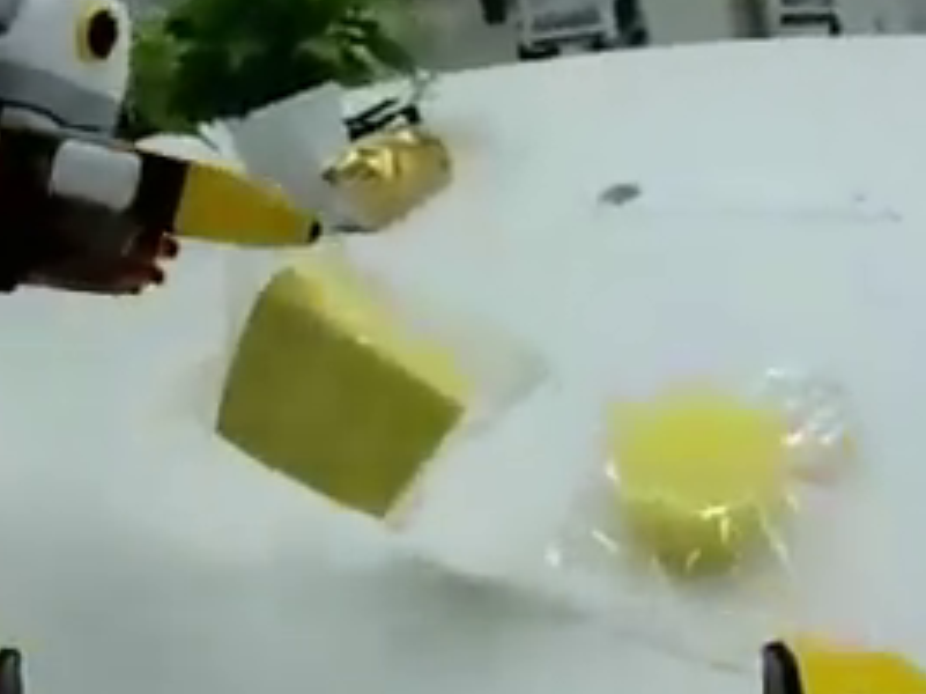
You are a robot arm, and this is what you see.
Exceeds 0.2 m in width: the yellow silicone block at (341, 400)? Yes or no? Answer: No.
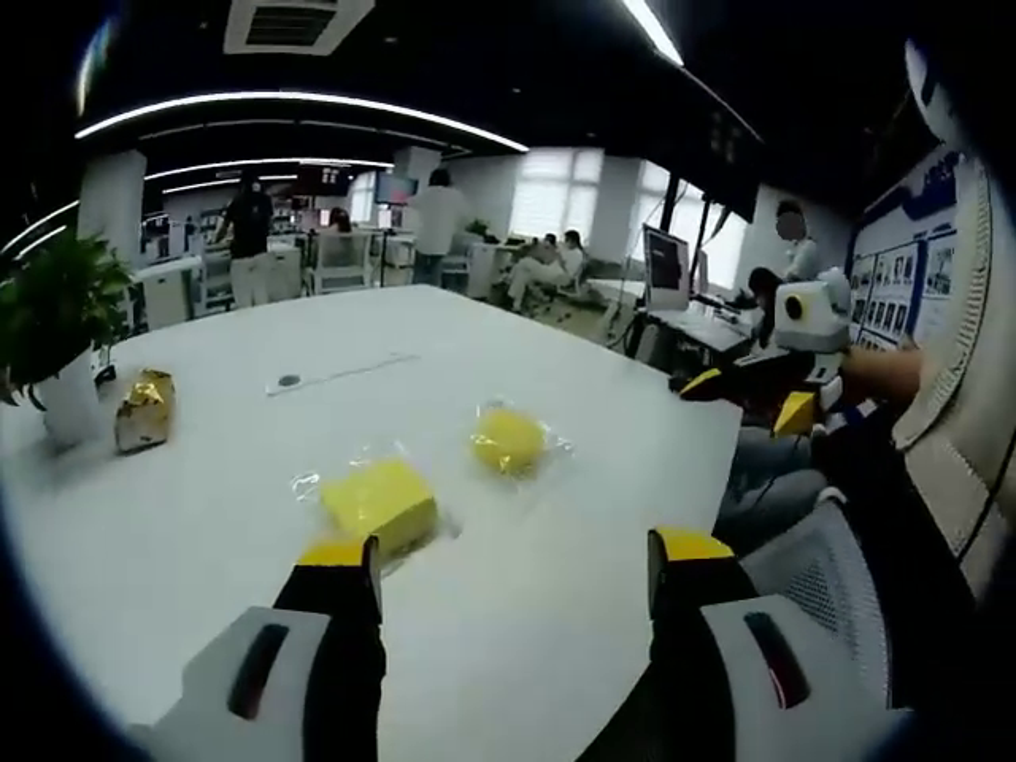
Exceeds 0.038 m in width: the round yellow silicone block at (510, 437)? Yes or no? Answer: Yes.
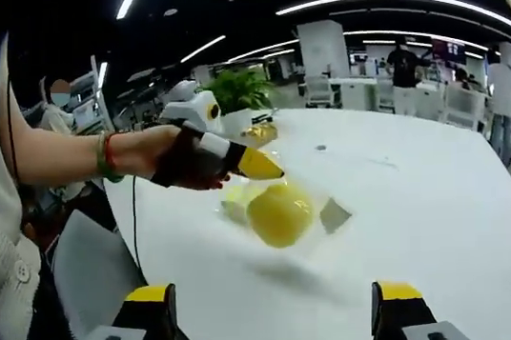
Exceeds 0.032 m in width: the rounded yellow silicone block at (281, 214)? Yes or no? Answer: Yes.
